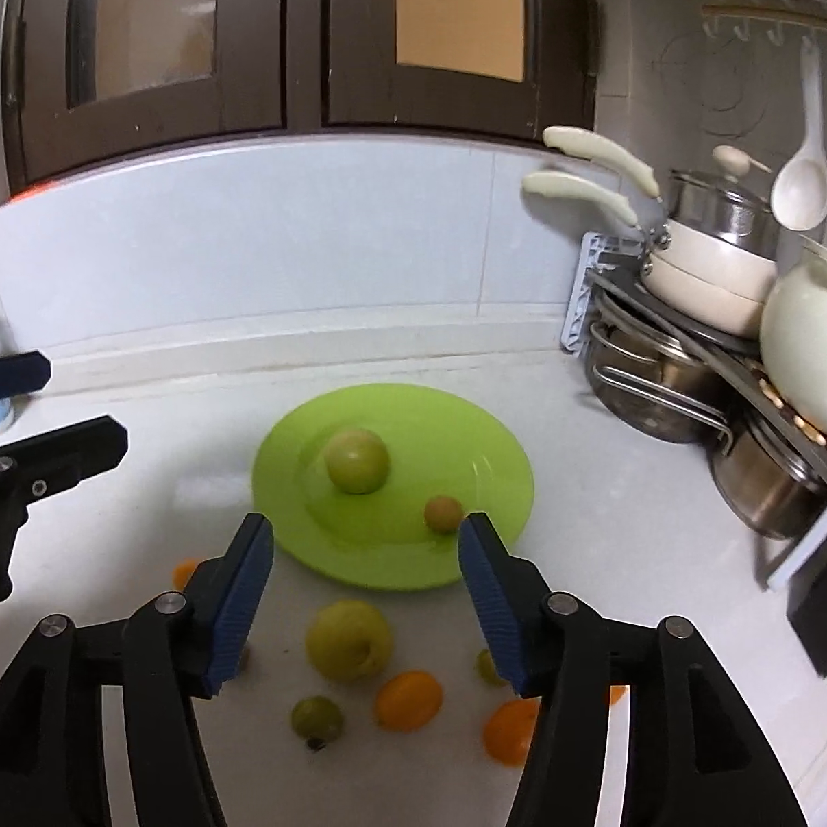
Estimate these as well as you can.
Q1. Which would be harder to squeeze onto a nearly full shelf, the green plate located at (x=445, y=445) or the large yellow-green fruit located at (x=358, y=457)?
A1. The green plate

Q2. If your eyes travel up the frame, which of the small orange fruit located at (x=411, y=698) or the large yellow-green fruit located at (x=358, y=457) is the final one they meet?
A2. The large yellow-green fruit

Q3. If pixel size alone were used to judge real size, would that method underestimate or overestimate the large yellow-green fruit located at (x=358, y=457) relative to the green apple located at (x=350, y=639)?
A3. Underestimate

Q4. Which one would leave less free room on a small plate if set down on it, the large yellow-green fruit located at (x=358, y=457) or the green plate located at (x=445, y=445)?
A4. The green plate

